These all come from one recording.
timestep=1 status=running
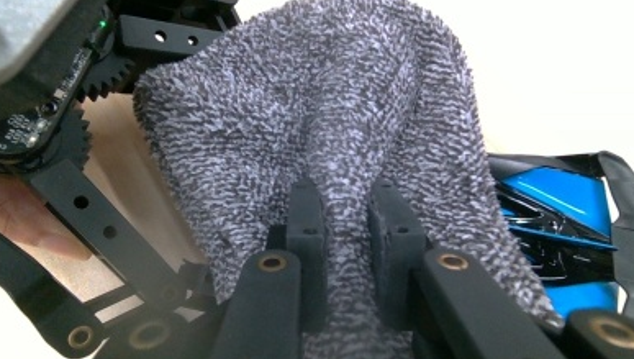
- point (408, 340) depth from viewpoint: 0.08 m
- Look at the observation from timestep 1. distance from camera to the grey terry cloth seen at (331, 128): 0.10 m
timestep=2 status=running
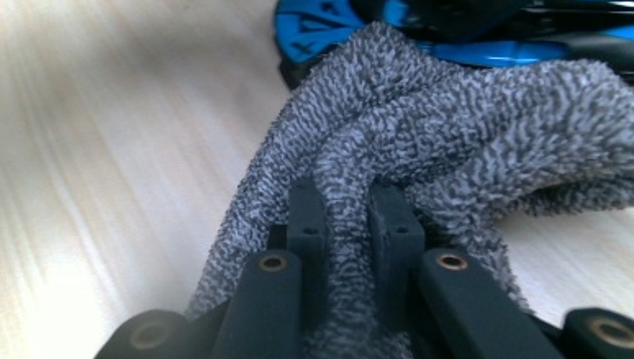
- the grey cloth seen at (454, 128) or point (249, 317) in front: point (249, 317)
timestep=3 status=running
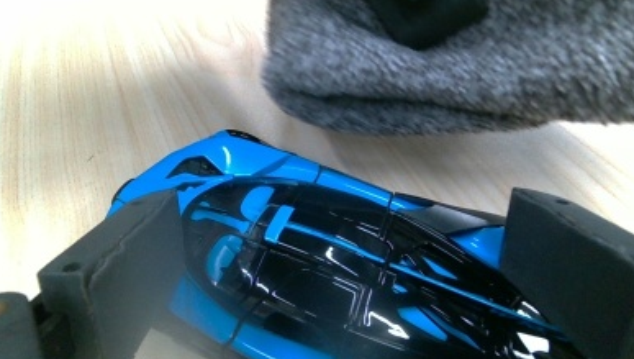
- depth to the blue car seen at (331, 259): 0.08 m
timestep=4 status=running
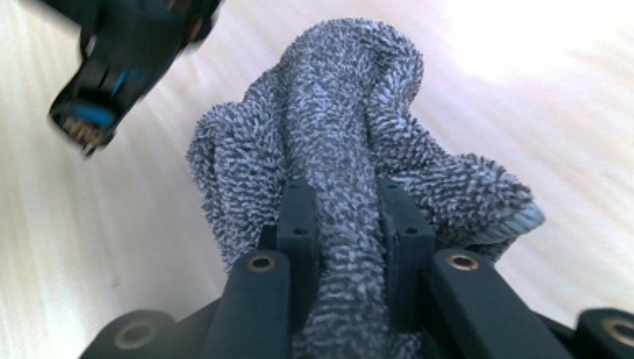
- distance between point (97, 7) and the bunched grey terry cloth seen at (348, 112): 0.07 m
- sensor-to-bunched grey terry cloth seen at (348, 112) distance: 0.11 m
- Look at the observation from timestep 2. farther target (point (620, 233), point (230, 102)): point (230, 102)
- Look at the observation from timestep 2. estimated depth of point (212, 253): 0.10 m
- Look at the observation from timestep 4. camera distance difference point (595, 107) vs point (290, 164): 0.13 m
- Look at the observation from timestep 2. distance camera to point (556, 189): 0.09 m
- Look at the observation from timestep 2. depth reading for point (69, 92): 0.17 m
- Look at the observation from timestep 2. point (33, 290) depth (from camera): 0.13 m
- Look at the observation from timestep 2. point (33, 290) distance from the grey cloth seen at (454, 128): 0.16 m
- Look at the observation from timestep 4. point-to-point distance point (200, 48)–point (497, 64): 0.23 m
